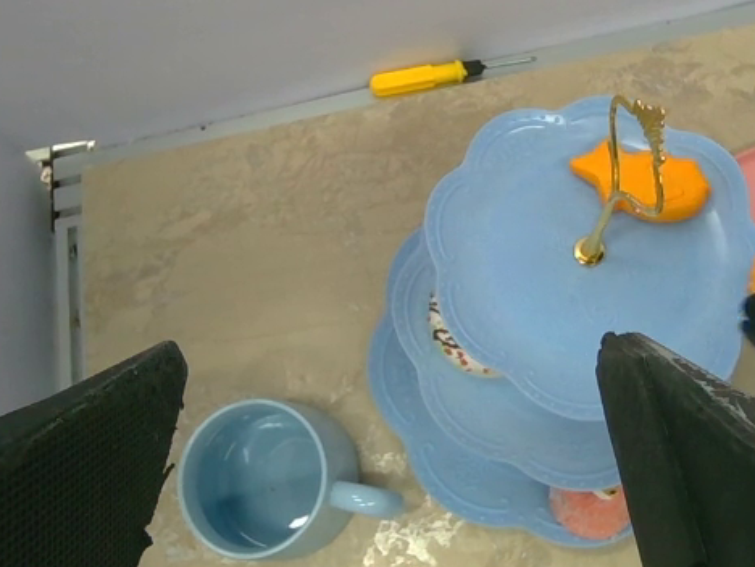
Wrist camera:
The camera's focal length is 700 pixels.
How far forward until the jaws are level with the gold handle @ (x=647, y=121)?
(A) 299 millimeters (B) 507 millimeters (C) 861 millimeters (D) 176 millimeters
D
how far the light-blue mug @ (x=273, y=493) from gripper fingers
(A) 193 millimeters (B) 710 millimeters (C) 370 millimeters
C
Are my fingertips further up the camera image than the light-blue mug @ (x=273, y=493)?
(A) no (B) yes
B
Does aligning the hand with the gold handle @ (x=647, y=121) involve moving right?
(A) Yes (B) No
A
